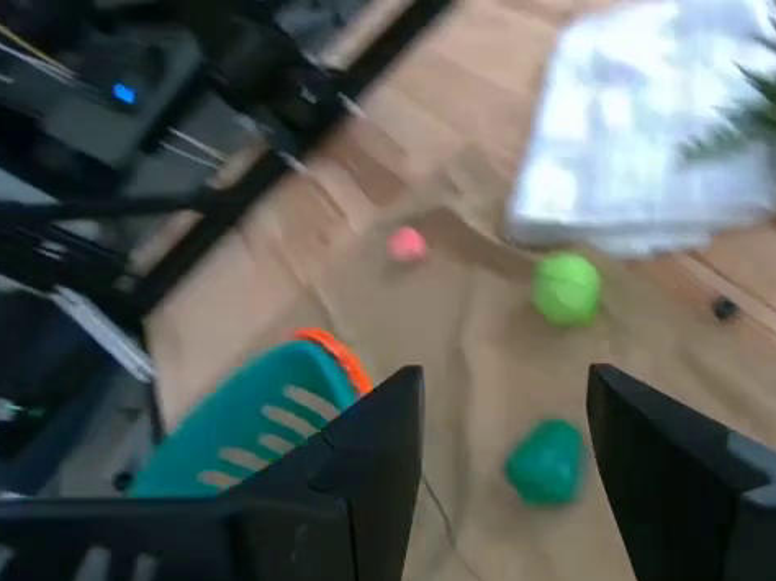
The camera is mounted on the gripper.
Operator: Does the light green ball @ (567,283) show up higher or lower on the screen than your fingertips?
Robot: higher
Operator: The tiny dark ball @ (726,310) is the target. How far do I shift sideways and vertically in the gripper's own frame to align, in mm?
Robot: 161 millimetres to the right, 74 millimetres down
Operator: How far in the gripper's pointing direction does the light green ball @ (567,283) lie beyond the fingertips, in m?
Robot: about 0.260 metres
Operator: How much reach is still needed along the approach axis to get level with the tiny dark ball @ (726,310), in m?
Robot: about 0.222 metres
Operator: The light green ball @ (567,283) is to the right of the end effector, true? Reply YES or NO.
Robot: YES
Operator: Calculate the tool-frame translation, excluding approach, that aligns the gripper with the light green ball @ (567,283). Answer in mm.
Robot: 65 millimetres to the right, 70 millimetres down
